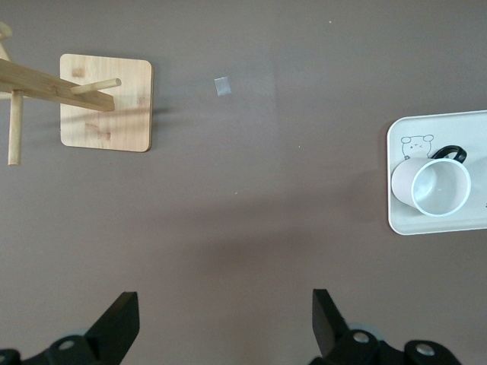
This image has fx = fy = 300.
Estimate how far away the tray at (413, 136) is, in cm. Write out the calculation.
Real span ≈ 22.0 cm
Edge pixels: (437, 115), (437, 232)
Span in pixels = 232 - 115 = 117 px
Depth = focal length * real span / span in pixels = 300 * 22.0 / 117 = 56.4 cm
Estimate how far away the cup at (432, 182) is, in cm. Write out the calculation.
Real span ≈ 10.1 cm
Edge pixels: (424, 158), (444, 216)
Span in pixels = sqrt((444 - 424)^2 + (216 - 158)^2) = 61 px
Depth = focal length * real span / span in pixels = 300 * 10.1 / 61 = 49.7 cm
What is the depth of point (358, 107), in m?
0.528
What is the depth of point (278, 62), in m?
0.518
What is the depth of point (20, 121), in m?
0.309
